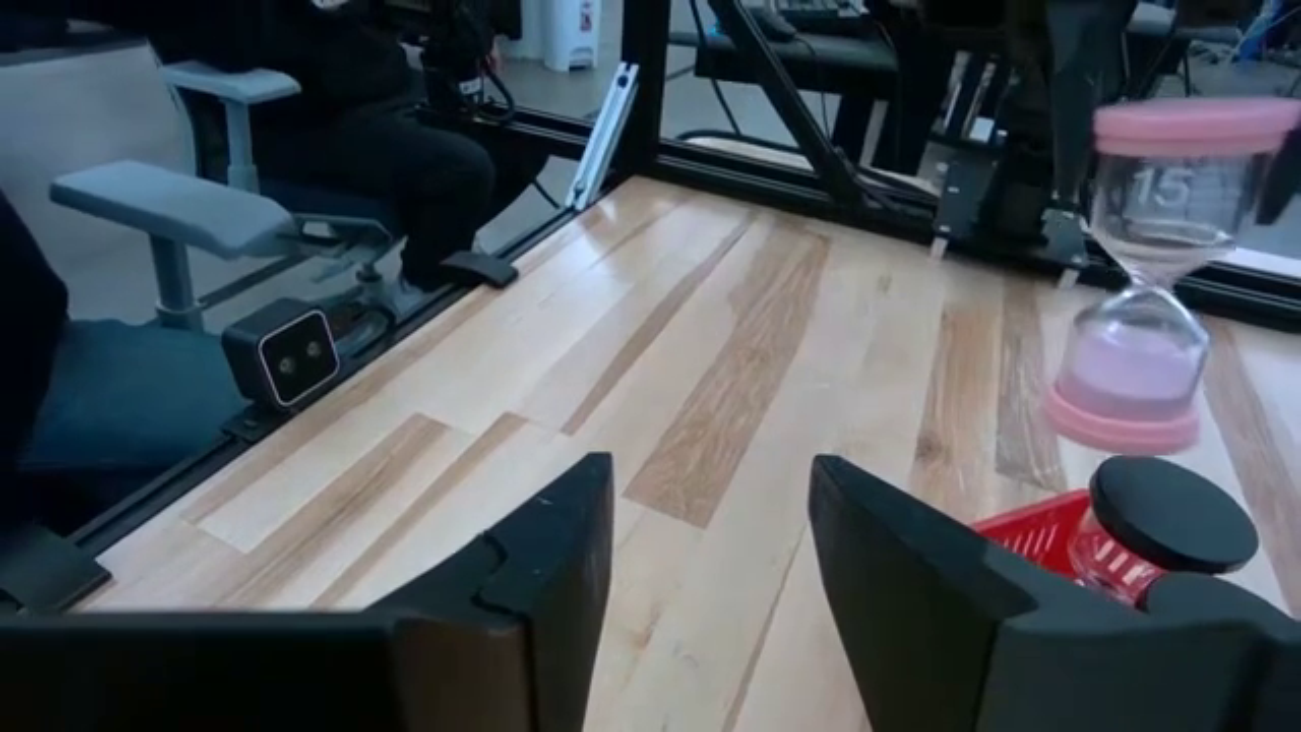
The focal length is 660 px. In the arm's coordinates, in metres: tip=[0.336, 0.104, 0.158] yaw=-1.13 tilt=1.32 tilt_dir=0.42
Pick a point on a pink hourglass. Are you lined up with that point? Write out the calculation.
Pink hourglass: at (1151, 275)
Going straight down, the gripper lands: below the picture
Error right in the picture: about 0.123 m
Error up in the picture: about 0.078 m
Picture right, in the arm's axes = (cos(yaw), sin(yaw)) = (cos(-1.13), sin(-1.13)) = (0.427, -0.904)
Picture up, in the arm's axes = (-sin(yaw), cos(yaw)) = (0.904, 0.427)
Move = error right * picture right + error up * picture up = 0.123 * (0.427, -0.904) + 0.078 * (0.904, 0.427) = (0.123, -0.078) m
New position = tip + move = (0.336, 0.104) + (0.123, -0.078) = (0.459, 0.026) m
Length of the move = sqrt(0.123^2 + (-0.078)^2) = 0.146 m
Lined up (within 0.02 m)? 0.146 >= 0.02, so no
